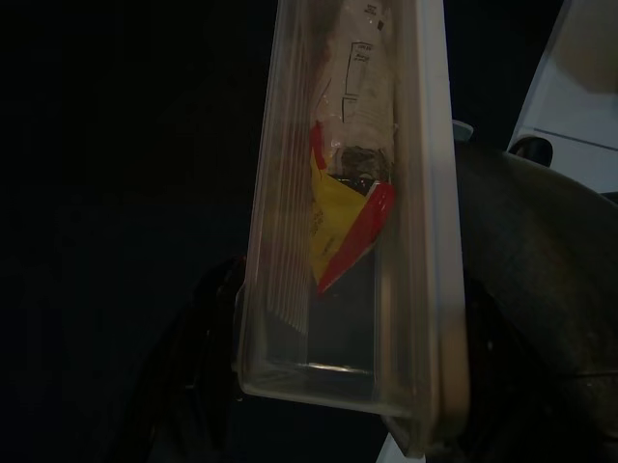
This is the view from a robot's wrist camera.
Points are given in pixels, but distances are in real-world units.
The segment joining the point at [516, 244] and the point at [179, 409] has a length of 10.2 cm.
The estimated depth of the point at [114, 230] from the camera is 38.6 cm.
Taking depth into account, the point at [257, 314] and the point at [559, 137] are 55.6 cm apart.
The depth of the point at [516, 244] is 11.8 cm.
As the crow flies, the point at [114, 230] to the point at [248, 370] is 34.7 cm.
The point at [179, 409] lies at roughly 6.6 cm from the camera.
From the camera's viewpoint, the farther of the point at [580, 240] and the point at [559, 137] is the point at [559, 137].
